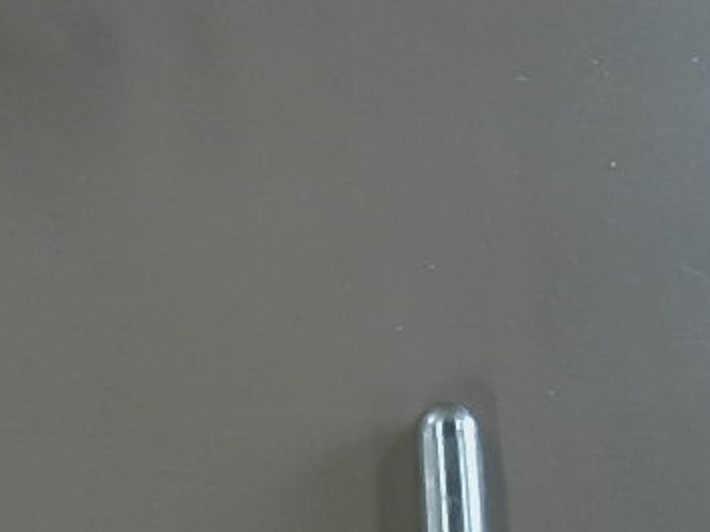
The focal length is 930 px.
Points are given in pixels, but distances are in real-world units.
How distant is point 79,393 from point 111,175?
81 millimetres

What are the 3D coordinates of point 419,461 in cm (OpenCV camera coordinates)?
(2.3, 7.1, 33.2)

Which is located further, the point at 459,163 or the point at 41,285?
the point at 459,163

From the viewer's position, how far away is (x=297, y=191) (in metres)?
0.354

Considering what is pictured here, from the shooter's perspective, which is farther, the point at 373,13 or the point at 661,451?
the point at 373,13

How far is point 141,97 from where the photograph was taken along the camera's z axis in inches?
13.99

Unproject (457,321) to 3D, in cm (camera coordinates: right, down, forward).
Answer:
(3.9, 2.1, 35.0)

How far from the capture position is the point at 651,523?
342 millimetres

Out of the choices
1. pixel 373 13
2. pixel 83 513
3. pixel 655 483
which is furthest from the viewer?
pixel 373 13

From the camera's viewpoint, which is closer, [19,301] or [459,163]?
[19,301]

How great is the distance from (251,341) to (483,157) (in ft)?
0.377

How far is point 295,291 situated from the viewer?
34.6 centimetres

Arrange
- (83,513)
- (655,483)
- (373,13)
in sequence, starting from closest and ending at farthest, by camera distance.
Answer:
(83,513)
(655,483)
(373,13)

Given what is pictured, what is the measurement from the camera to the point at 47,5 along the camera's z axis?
359 millimetres

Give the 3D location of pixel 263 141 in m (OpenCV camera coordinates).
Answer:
(-0.035, -0.047, 0.357)

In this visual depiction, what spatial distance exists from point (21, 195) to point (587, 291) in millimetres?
214

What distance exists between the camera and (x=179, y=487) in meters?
0.328

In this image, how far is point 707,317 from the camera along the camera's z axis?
0.361 m

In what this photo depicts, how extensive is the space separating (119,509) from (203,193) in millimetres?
118

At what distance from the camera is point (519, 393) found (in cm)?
34.7

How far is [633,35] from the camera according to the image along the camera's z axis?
38.1 centimetres

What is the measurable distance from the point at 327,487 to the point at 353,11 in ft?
0.602

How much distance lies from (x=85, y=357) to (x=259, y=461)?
72mm
